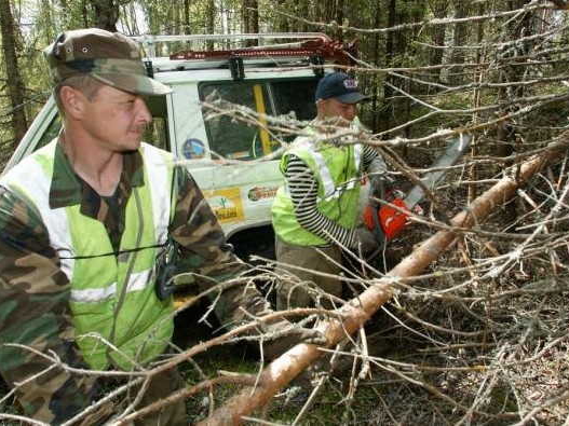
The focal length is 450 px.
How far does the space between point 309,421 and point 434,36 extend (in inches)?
294

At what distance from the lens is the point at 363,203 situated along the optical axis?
3410 mm

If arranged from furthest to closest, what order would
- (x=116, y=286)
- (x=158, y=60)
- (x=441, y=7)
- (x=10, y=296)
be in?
(x=441, y=7), (x=158, y=60), (x=116, y=286), (x=10, y=296)

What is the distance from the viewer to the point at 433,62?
8250mm

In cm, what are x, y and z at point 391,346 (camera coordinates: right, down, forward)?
(83, 104, 350)

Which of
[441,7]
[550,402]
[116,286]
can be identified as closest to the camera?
[550,402]

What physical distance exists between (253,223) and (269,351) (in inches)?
77.1

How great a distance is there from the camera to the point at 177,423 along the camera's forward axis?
224 cm

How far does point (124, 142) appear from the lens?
5.80ft

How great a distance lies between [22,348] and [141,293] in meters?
0.51

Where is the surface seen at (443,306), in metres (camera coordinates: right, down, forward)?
(1.23, 0.72, 3.46)

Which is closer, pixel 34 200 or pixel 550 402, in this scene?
pixel 550 402

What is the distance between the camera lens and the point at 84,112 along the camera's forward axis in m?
1.75

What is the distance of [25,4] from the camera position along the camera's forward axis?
1237 cm

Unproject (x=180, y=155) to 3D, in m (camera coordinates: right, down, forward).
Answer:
(-0.77, -0.43, 3.39)

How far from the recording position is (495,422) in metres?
2.52

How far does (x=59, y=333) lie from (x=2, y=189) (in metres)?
0.55

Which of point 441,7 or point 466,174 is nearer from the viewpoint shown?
point 466,174

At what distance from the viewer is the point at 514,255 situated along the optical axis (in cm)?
119

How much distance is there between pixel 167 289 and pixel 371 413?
1597 mm

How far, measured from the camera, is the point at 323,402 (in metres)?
3.04

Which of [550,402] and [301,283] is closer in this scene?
[550,402]

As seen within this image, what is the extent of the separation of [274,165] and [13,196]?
2.42m
